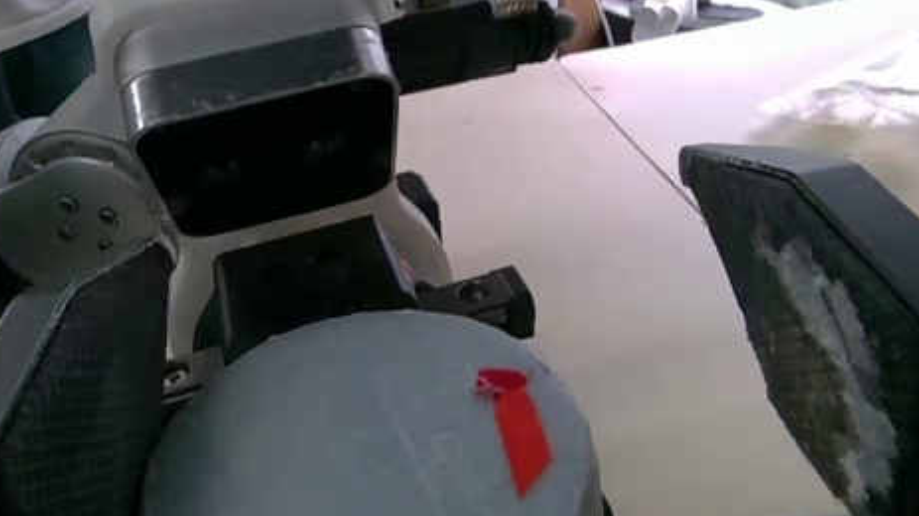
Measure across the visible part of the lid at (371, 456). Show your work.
Physical size ≈ 4.6 cm
Opposite edges: (148, 479), (588, 434)
Size in pixels = √((588 − 148)² + (479 − 434)²) = 442 px
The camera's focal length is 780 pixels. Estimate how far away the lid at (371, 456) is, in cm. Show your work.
Distance = focal length × physical size ÷ size in pixels = 780 × 4.6 ÷ 442 = 8.1 cm
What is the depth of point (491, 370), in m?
0.097
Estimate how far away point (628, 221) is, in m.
0.435
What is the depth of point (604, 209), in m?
0.447
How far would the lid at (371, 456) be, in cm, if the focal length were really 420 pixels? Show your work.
Distance = focal length × physical size ÷ size in pixels = 420 × 4.6 ÷ 442 = 4.4 cm
